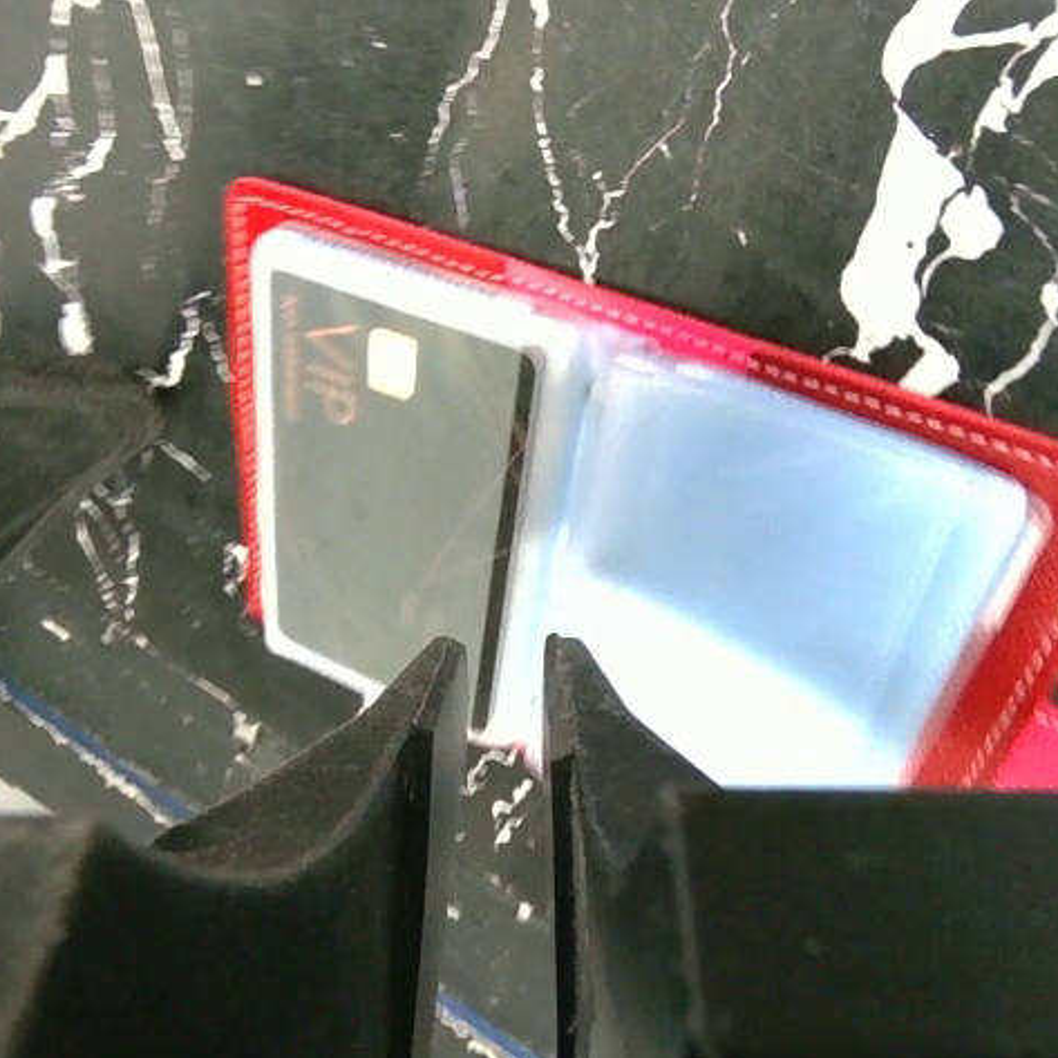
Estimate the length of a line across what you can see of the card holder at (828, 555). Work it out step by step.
Real size ~ 16.3 cm
Edge pixels: (234, 410), (1053, 685)
Size in the image = sqrt((1053 - 234)**2 + (685 - 410)**2) = 864 px
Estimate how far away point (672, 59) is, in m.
0.134
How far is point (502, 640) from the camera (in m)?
0.185
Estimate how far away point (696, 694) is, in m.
0.168
